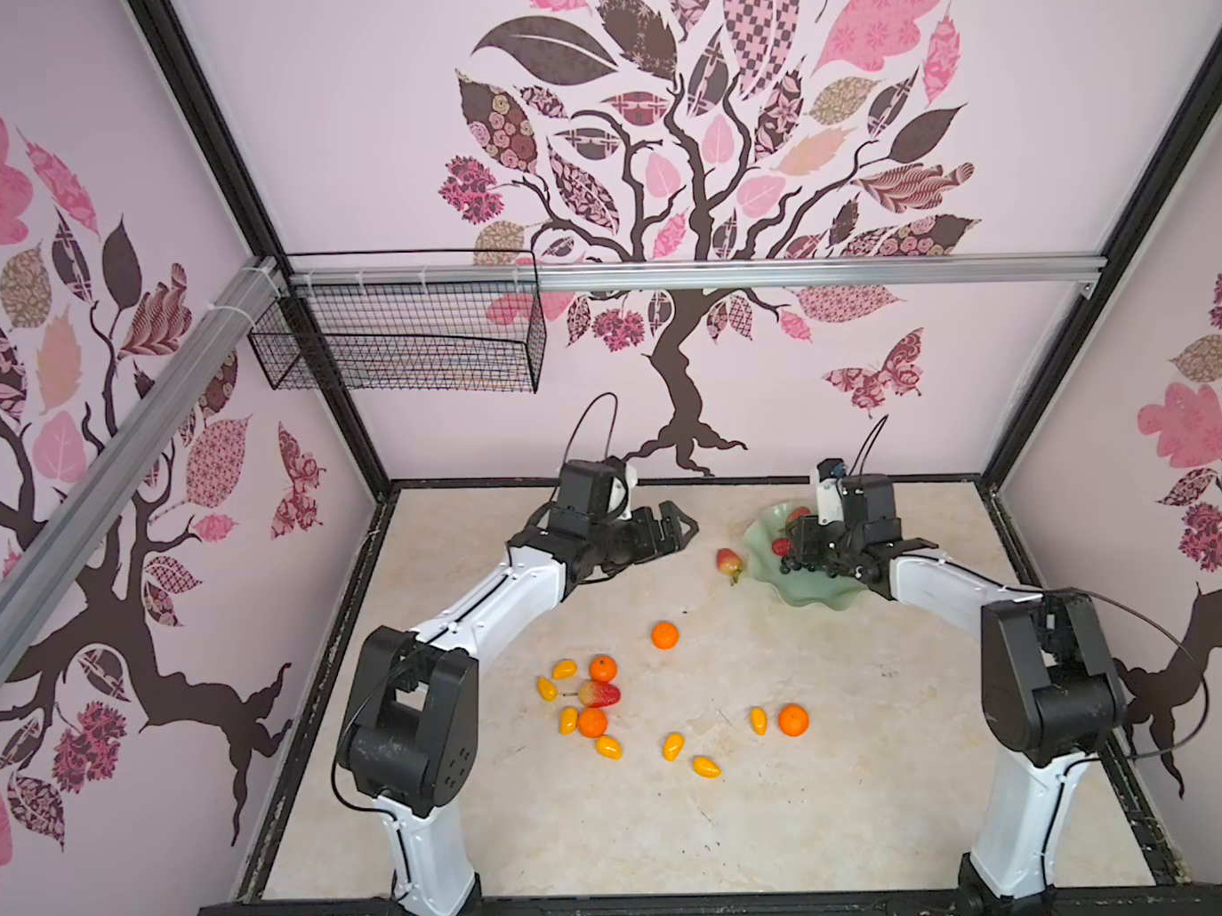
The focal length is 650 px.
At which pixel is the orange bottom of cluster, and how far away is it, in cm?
(592, 722), 90.6 cm
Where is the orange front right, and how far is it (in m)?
(792, 719), 0.913 m
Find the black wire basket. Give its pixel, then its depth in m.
(395, 322), 0.958 m
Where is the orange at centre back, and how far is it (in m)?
(665, 635), 0.994 m
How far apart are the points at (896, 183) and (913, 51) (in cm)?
14.9
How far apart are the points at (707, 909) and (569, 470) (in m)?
0.555
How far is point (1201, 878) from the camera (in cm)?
82.2
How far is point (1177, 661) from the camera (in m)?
0.860
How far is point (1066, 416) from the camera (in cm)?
110.5
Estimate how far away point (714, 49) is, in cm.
74.6
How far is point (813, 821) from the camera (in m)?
0.846
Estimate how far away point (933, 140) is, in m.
0.827
